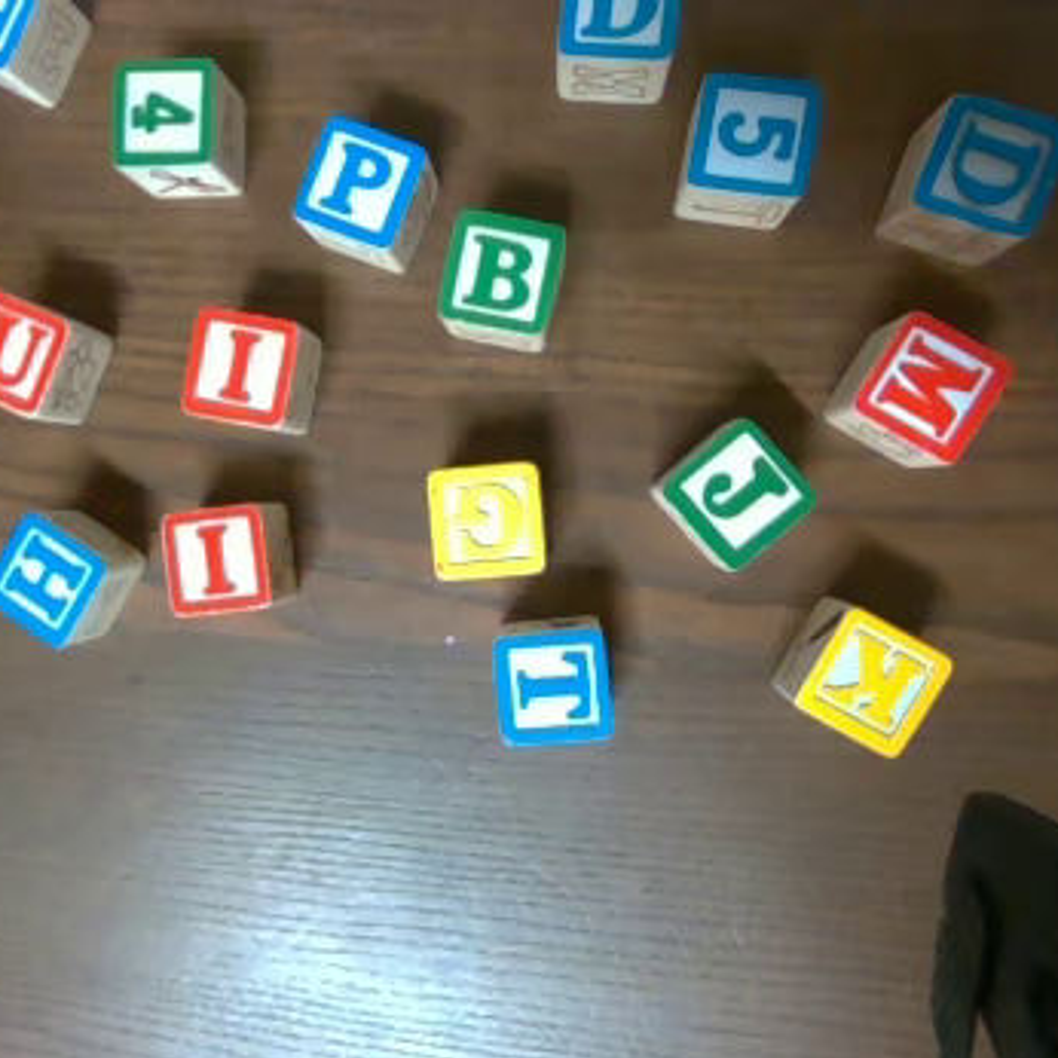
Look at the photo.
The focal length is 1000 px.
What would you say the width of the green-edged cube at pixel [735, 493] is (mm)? 31
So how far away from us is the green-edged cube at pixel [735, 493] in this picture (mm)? 259
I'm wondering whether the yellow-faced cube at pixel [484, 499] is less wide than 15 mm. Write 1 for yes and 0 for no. 0
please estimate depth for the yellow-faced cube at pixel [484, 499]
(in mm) 270
